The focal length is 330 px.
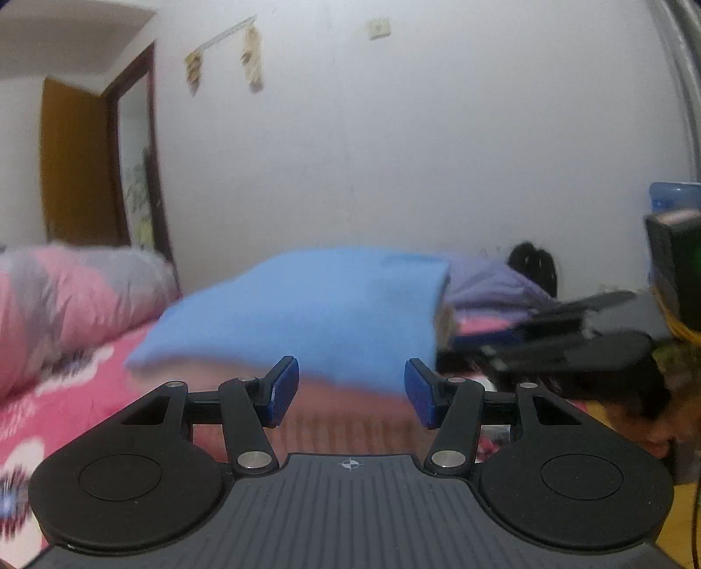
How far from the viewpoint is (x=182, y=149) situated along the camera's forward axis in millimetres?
1530

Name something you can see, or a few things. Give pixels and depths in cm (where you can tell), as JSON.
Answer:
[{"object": "blue garment", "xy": [302, 307], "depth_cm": 21.7}, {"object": "bed", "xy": [57, 394]}, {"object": "white wall", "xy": [416, 153], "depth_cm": 110.5}]

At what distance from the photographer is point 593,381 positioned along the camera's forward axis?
14.1 centimetres

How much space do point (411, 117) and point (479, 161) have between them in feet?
0.959

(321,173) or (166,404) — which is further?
(321,173)

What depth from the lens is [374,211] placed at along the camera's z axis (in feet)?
4.063

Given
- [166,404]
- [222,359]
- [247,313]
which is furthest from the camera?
[247,313]

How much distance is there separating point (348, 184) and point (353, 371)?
116.9 cm

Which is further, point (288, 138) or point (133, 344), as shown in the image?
point (288, 138)

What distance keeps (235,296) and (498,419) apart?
0.783ft

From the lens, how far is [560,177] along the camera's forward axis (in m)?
0.931

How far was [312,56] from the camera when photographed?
1.111 meters

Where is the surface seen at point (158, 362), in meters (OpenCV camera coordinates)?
(-0.163, 0.060, 0.237)

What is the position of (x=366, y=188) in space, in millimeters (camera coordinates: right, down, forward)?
(54, -389, 1221)

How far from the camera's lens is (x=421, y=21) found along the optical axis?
2.990 ft

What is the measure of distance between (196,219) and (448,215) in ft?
4.290

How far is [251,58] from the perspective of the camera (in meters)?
1.195

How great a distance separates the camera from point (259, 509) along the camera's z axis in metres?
0.049
